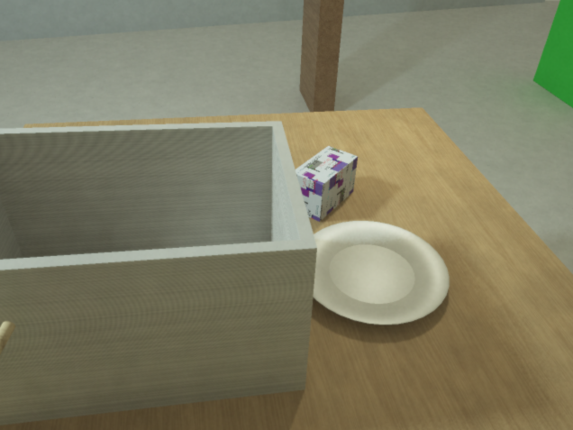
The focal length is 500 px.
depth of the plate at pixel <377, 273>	74 cm
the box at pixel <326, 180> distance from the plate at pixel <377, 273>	18 cm
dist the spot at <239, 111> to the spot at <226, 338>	241 cm
